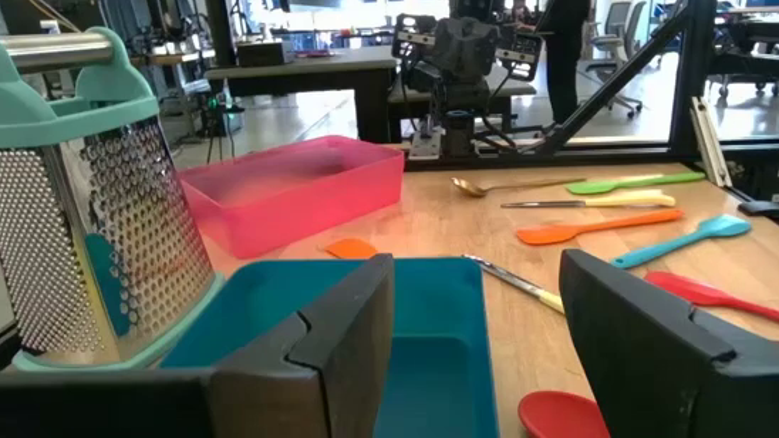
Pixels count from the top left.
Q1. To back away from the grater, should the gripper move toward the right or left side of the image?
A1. Right

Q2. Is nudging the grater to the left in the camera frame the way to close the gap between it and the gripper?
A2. No

